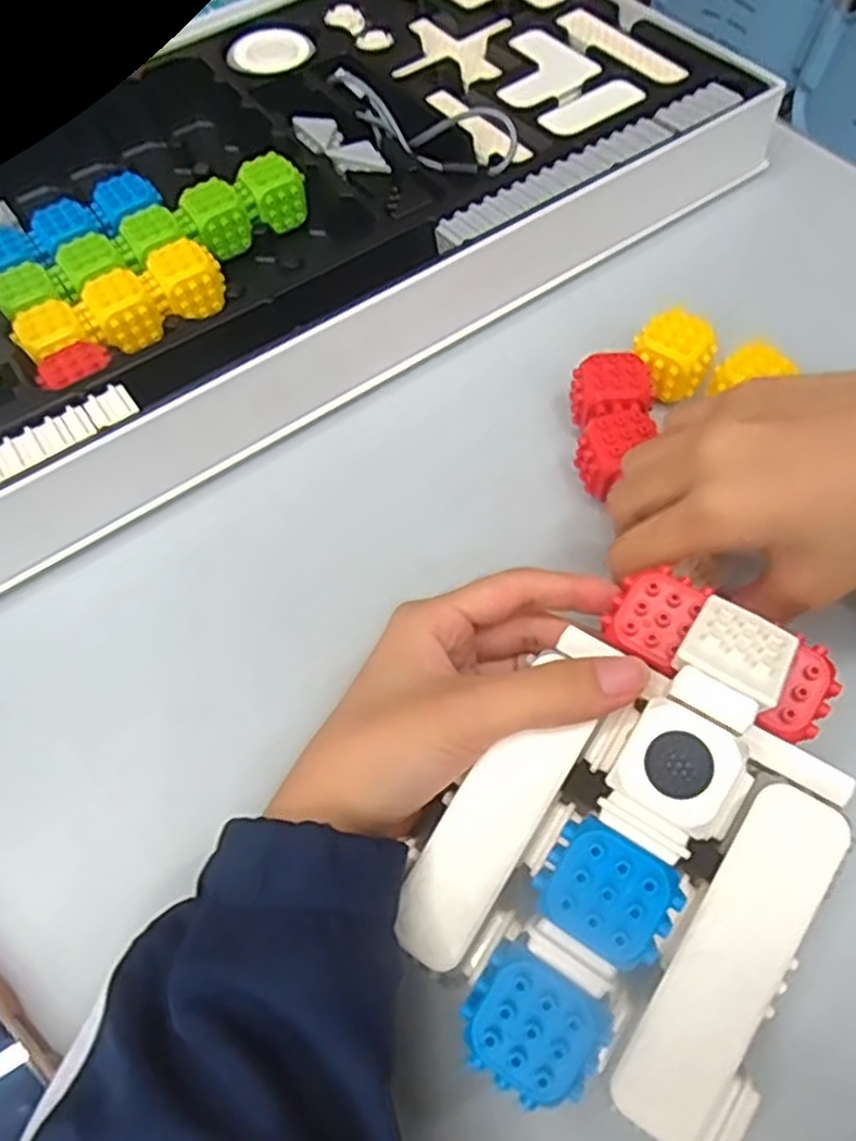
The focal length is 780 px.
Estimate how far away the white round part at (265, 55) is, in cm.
50.5
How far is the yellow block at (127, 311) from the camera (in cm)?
41.1
